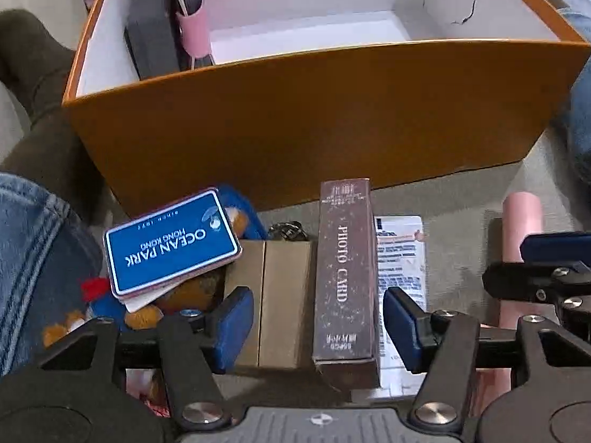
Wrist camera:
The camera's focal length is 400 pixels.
Do you know how wide the photo card box at <345, 272> is (mm)? Roughly is fine. Just the number.

25

The photo card box at <345, 272> — depth (mm)? Roughly is fine. Just the number.

158

How much distance lies between the photo card box at <345, 272> and the orange box at <330, 122>, point to point (mm)? Roughly is fine. Just the number.

82

